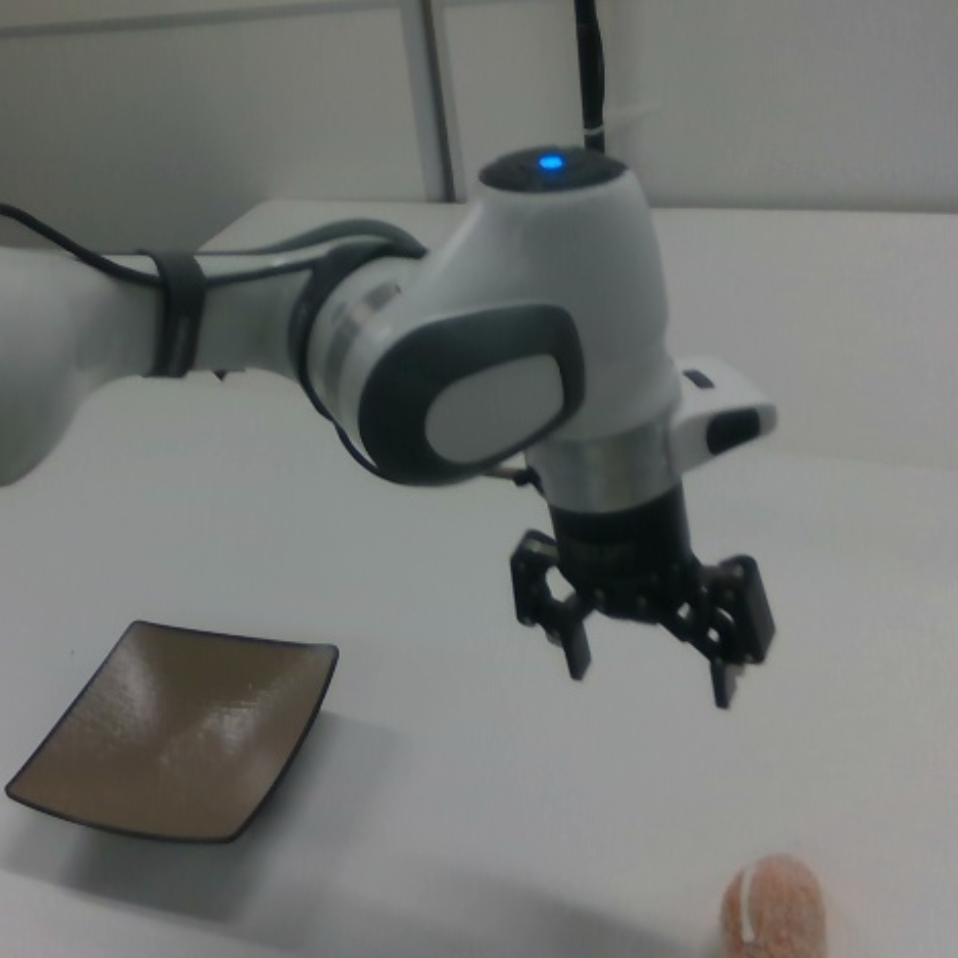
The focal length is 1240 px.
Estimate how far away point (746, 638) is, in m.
0.69
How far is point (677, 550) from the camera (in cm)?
67.9
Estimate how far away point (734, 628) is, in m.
0.69
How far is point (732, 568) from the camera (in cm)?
68.4
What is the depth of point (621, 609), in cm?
72.8
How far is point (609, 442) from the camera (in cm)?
62.1
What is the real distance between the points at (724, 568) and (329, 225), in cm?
28.8
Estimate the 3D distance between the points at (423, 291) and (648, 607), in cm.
25.0
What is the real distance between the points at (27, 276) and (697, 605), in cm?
43.0
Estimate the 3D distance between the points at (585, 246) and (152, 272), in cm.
21.0
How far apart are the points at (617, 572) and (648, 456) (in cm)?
7.8
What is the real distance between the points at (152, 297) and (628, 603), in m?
0.33
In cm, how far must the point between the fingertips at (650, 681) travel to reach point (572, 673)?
4.8
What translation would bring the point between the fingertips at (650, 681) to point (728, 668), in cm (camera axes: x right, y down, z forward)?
3.2, -1.6, -5.0
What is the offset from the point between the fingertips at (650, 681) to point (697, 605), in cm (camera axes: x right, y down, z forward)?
1.6, -5.2, -4.7
